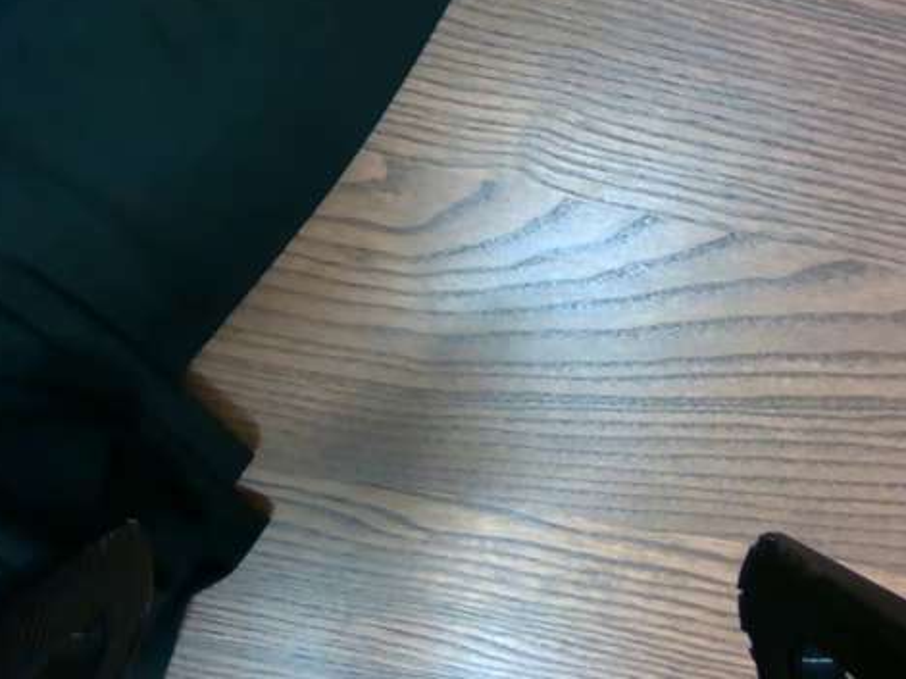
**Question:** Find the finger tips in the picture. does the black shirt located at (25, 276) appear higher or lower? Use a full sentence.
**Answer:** In the picture, the black shirt located at (25, 276) appears higher than the finger tips.

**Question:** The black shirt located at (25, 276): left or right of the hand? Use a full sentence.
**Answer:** The black shirt located at (25, 276) lies to the gripper's left.

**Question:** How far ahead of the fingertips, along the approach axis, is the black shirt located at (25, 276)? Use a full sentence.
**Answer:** The axial distance from the jaws to the black shirt located at (25, 276) is 4.8in.

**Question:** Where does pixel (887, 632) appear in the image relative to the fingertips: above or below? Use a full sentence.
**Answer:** Pixel (887, 632) appears below the fingertips in the image.

